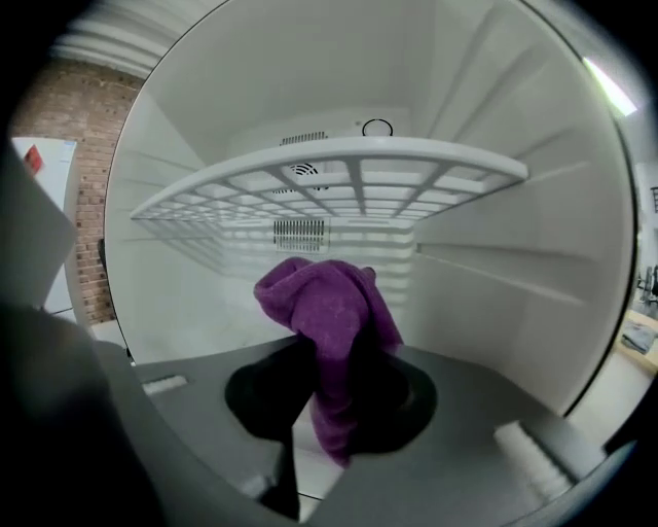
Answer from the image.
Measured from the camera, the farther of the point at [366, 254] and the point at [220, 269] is the point at [220, 269].
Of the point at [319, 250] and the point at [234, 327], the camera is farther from the point at [234, 327].
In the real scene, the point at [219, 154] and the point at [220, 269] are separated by two hundred thirty-one millimetres, point to point.
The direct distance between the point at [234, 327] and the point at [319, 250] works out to two hundred forty-seven millimetres.
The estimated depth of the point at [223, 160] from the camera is two hundred forty-seven millimetres.
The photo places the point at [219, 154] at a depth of two hundred thirty-five millimetres.
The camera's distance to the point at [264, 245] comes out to two hundred fifty-eight millimetres.
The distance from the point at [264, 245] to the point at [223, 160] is two hundred five millimetres.
